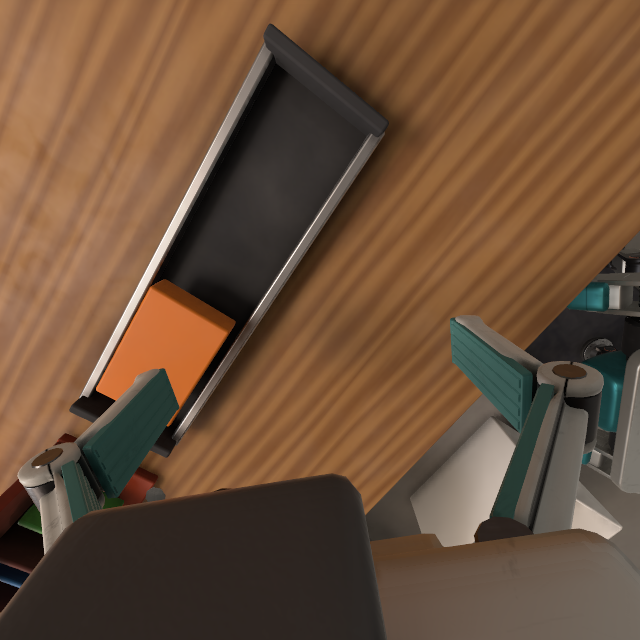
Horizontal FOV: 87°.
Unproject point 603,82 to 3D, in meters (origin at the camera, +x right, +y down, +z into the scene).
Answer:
(0.182, -0.152, 0.215)

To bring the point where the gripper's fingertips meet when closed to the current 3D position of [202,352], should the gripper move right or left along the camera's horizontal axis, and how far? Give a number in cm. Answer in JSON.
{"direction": "left", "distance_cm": 7.3}

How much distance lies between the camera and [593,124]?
22.3 cm

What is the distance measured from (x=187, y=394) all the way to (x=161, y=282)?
7.9 centimetres

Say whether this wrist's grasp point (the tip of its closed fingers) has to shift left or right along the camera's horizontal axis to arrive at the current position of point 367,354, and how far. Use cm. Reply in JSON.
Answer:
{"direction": "right", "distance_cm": 4.5}

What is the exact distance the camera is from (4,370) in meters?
0.27

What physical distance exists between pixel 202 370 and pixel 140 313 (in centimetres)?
5.3

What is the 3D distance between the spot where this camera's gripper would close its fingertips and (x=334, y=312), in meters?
0.10

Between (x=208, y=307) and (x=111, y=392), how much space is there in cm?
8.9

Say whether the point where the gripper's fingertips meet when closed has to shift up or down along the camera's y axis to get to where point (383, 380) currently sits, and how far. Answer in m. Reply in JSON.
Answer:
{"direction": "down", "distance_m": 0.029}

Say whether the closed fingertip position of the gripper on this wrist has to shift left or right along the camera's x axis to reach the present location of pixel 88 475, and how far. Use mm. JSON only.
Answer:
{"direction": "left", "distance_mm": 76}

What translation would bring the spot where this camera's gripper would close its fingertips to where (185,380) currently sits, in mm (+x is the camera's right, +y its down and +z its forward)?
(-87, 19, 58)

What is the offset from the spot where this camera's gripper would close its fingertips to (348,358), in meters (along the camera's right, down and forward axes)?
(0.029, 0.009, 0.106)

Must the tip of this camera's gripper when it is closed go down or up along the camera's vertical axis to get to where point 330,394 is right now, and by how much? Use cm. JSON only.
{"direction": "down", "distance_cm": 4.2}

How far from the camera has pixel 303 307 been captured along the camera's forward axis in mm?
261

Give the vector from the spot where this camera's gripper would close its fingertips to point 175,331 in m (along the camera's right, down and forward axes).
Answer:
(-0.088, -0.015, 0.045)

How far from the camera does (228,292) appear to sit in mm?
248

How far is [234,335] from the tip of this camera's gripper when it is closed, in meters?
0.11

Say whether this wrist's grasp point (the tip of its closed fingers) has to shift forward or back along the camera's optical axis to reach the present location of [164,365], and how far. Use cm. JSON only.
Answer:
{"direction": "forward", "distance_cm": 5.3}

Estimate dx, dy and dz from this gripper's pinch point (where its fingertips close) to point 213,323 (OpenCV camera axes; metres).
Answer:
(-0.063, -0.020, 0.045)
